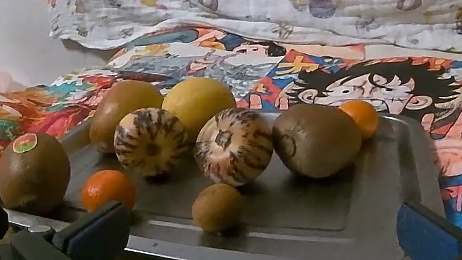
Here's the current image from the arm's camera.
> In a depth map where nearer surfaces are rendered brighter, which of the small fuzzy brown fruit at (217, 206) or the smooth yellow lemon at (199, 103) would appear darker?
The smooth yellow lemon
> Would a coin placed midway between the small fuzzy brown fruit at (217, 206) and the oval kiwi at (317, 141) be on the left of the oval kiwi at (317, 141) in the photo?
Yes
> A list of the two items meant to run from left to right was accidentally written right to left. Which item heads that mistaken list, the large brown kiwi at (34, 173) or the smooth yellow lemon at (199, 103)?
The smooth yellow lemon
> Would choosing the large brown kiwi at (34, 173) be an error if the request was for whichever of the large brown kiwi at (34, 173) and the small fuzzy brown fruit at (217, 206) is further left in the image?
No
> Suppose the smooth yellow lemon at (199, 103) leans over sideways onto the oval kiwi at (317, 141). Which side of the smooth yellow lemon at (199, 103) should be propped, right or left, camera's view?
Right
